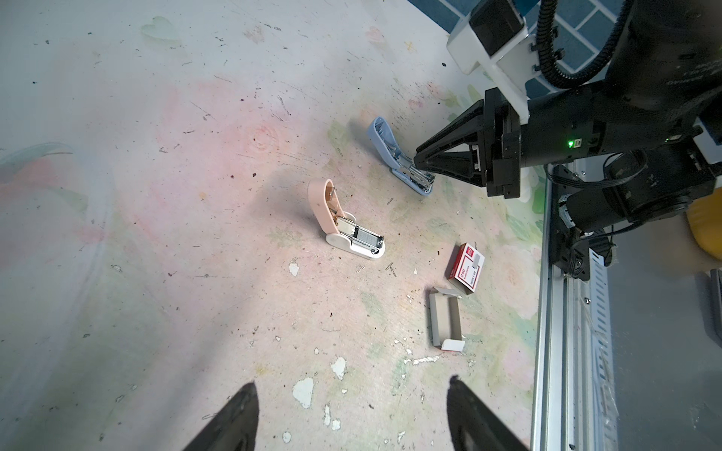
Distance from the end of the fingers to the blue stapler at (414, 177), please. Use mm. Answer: 271 mm, roughly.
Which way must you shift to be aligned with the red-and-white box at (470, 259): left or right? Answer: Right for the red-and-white box at (470, 259).
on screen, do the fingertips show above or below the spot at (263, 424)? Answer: In the picture, the fingertips are above the spot at (263, 424).
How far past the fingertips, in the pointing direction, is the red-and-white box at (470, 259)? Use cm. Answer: Close to 20.4 cm.
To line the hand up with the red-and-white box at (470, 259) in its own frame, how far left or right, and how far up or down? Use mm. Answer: Move the gripper 148 mm to the right and 64 mm down.
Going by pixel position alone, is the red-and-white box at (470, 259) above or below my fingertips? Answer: The red-and-white box at (470, 259) appears above the fingertips in the photo.
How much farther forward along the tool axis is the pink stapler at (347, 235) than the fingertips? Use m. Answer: Looks like 0.171 m.
